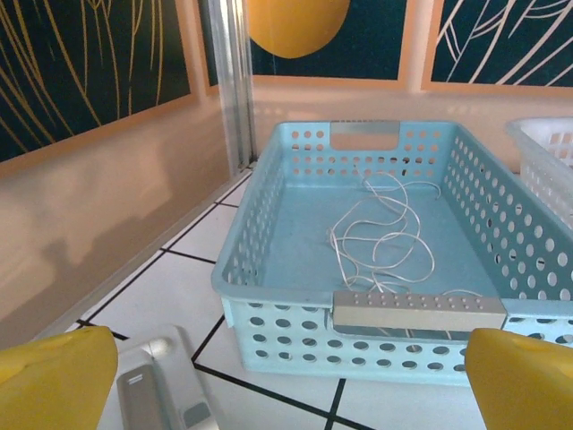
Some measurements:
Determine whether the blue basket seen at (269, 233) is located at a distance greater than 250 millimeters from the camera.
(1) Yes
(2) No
1
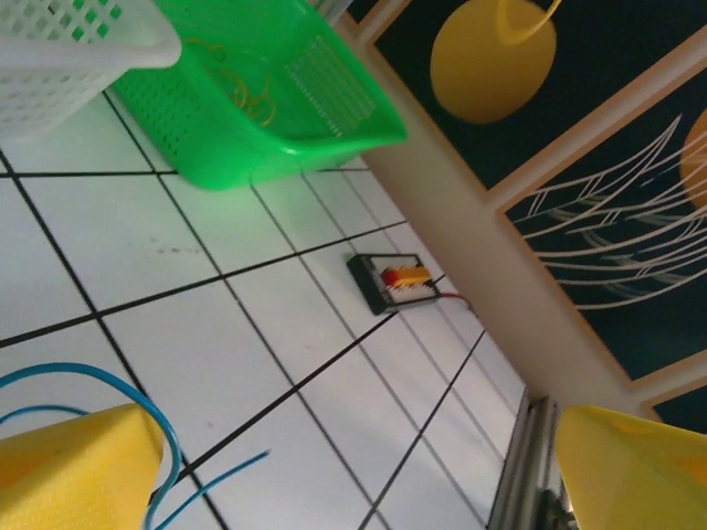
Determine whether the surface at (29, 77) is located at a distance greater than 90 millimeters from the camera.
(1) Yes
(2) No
1
